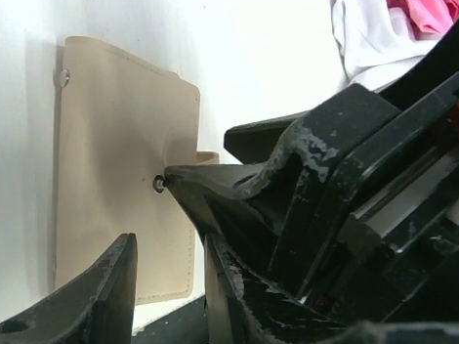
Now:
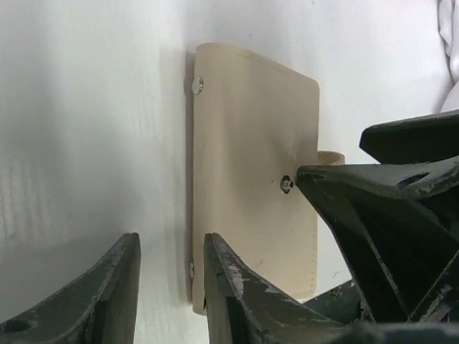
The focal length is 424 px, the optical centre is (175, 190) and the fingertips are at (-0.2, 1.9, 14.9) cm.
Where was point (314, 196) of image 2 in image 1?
[181, 196]
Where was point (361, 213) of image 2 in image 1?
[216, 213]
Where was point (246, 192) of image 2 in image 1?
[115, 191]
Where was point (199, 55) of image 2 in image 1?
[67, 48]
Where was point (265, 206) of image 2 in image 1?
[137, 206]
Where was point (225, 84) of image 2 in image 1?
[91, 79]
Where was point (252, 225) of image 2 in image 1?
[122, 225]
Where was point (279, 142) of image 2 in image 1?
[150, 142]
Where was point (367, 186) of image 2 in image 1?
[213, 186]
